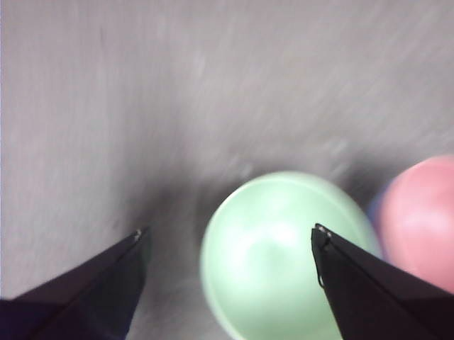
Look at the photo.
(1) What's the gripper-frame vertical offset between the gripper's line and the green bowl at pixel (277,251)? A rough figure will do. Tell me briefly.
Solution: A correction of 12 cm down.
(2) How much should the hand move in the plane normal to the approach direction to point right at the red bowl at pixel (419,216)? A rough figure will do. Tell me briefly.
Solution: The gripper should go 19 cm right and 8 cm down.
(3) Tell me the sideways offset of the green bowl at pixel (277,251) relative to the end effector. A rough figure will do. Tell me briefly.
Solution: It's 5 cm right.
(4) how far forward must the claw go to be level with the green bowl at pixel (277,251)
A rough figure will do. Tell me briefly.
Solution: That'd be 17 cm.
